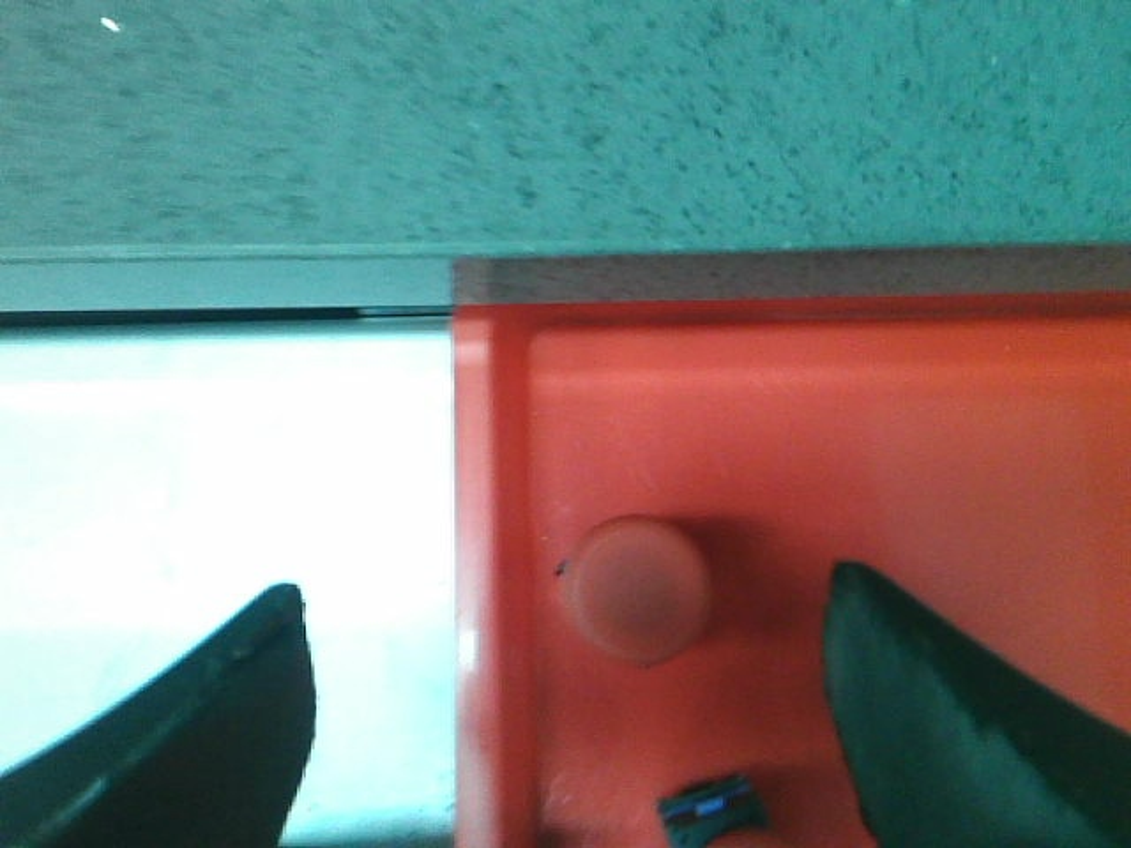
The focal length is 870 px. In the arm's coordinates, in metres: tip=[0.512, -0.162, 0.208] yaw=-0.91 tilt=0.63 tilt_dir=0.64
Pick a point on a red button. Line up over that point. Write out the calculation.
Red button: at (640, 589)
Spot straight below the gripper: (572, 644)
Offset right in the picture: about 0.017 m
Offset up in the picture: about 0.014 m
Picture right, in the arm's axes = (cos(yaw), sin(yaw)) = (cos(-0.91), sin(-0.91)) = (0.614, -0.790)
Picture up, in the arm's axes = (-sin(yaw), cos(yaw)) = (0.790, 0.614)
Move = offset right * picture right + offset up * picture up = 0.017 * (0.614, -0.790) + 0.014 * (0.790, 0.614) = (0.021, -0.005) m
Goal = tip + move = (0.512, -0.162) + (0.021, -0.005) = (0.533, -0.167) m
Distance to move = sqrt(0.021^2 + (-0.005)^2) = 0.022 m
Lined up already (within 0.02 m)? 0.022 >= 0.02, so no
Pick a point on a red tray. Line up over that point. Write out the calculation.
Red tray: at (490, 532)
Spot straight below the gripper: (572, 644)
Offset right in the picture: about -0.024 m
Offset up in the picture: about 0.033 m
Picture right, in the arm's axes = (cos(yaw), sin(yaw)) = (cos(-0.91), sin(-0.91)) = (0.614, -0.790)
Picture up, in the arm's axes = (-sin(yaw), cos(yaw)) = (0.790, 0.614)
Move = offset right * picture right + offset up * picture up = -0.024 * (0.614, -0.790) + 0.033 * (0.790, 0.614) = (0.011, 0.039) m
Goal = tip + move = (0.512, -0.162) + (0.011, 0.039) = (0.523, -0.123) m
Distance to move = sqrt(0.011^2 + 0.039^2) = 0.041 m
Lined up already (within 0.02 m)? 0.041 >= 0.02, so no
